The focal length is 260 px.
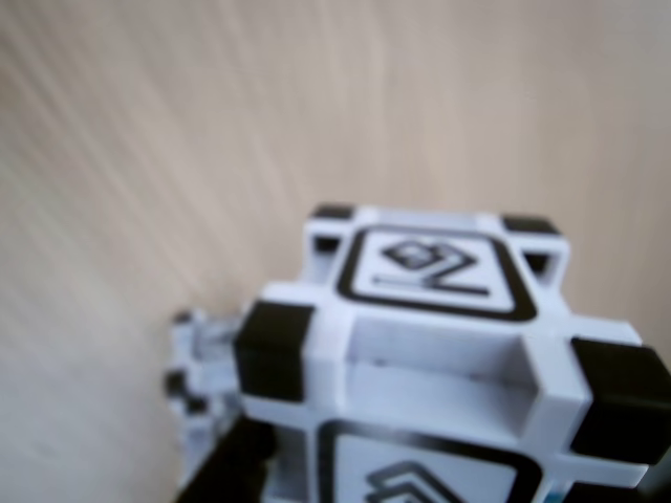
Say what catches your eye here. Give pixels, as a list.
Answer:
- held cube (451, 346)

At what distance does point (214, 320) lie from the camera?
17.7cm
